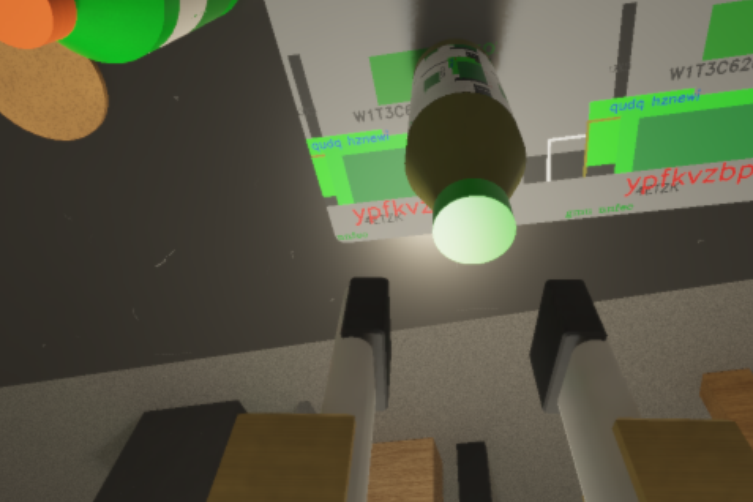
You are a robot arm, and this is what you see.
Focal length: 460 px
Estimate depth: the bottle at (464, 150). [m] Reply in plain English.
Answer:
Depth: 0.182 meters.
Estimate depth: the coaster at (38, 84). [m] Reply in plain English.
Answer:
Depth: 0.320 meters.
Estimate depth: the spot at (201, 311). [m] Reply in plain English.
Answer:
Depth: 0.449 meters.
